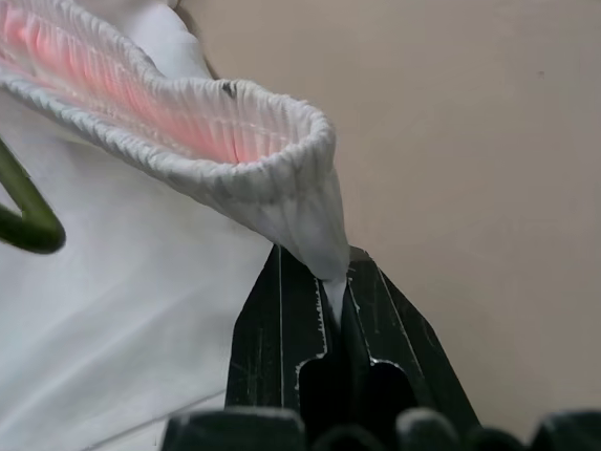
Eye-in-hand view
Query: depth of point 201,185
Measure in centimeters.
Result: 6.0 centimeters, roughly.
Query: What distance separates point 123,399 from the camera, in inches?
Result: Somewhere near 5.0 inches.
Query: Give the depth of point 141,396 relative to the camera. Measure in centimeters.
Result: Roughly 12.6 centimeters.
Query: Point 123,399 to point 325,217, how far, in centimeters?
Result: It's about 10.2 centimeters.
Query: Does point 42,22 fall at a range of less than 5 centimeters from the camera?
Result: nope
